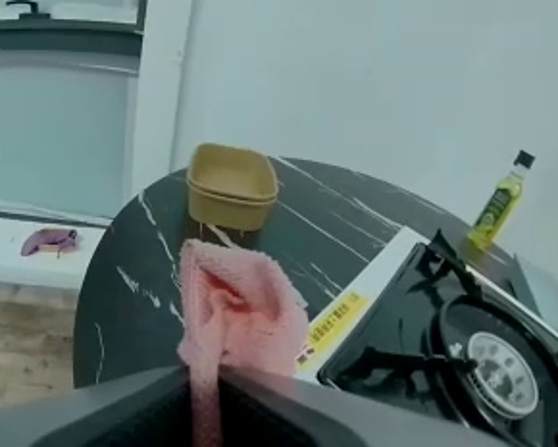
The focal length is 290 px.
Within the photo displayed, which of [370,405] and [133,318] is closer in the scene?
[370,405]

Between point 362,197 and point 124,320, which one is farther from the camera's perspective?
point 362,197

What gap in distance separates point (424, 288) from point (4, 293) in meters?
1.325

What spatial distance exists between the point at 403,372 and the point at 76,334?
22.6 cm

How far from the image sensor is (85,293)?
212 millimetres

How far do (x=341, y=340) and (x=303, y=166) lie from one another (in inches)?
21.00

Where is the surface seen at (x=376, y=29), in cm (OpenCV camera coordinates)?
(31.0, -56.7, 78.5)

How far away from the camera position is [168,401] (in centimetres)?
7.6

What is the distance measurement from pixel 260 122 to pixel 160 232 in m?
0.630

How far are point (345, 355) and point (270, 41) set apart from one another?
815 mm

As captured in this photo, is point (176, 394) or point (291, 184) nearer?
point (176, 394)

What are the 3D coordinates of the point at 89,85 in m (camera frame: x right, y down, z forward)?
(-0.671, -0.520, 0.859)

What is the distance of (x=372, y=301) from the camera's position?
197 mm

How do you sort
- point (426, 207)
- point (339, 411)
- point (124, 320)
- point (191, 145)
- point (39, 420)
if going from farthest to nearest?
point (191, 145)
point (426, 207)
point (124, 320)
point (339, 411)
point (39, 420)

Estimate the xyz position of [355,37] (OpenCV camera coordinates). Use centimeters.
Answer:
(24.1, -53.7, 78.4)

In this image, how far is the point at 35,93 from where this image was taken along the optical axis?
0.798 meters

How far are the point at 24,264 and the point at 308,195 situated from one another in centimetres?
110.8

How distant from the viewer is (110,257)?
258 mm

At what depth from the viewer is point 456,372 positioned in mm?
151

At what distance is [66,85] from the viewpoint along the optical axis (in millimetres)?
827

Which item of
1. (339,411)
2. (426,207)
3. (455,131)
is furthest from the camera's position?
(455,131)

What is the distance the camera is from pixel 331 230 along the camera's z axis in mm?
449

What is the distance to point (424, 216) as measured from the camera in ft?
2.056
